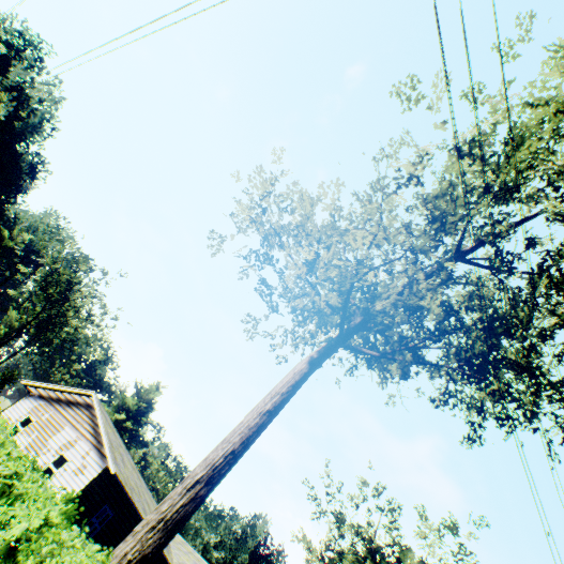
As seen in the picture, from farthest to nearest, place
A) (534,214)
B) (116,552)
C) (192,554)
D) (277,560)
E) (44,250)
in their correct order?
(277,560) > (44,250) > (192,554) > (534,214) > (116,552)

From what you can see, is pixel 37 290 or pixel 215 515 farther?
pixel 215 515

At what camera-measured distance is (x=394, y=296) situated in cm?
982

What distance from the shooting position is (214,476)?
7236mm

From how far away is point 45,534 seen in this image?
3.55 metres

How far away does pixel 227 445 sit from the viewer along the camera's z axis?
25.3 feet

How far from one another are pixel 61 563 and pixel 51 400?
23288 millimetres

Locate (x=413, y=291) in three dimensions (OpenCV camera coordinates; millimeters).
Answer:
(3280, 216, 8863)

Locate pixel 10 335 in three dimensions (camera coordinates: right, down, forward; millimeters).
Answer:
(-52802, 10238, 63450)

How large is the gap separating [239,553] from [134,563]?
2803 inches

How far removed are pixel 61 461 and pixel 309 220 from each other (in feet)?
86.2

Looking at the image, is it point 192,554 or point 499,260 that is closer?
point 499,260

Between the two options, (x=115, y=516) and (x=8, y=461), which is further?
(x=115, y=516)

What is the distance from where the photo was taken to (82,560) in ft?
11.7

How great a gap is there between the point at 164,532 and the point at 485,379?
8.60 m

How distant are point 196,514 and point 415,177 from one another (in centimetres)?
7863

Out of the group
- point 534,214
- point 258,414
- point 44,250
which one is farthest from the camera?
point 44,250

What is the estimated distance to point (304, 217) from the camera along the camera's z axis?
52.9ft

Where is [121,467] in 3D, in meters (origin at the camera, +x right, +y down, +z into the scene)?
(-8.89, 10.15, 18.63)

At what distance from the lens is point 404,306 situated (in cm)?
1503

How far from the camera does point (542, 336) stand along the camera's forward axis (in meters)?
9.45

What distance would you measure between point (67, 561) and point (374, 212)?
8414 mm

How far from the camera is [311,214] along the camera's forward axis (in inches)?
632
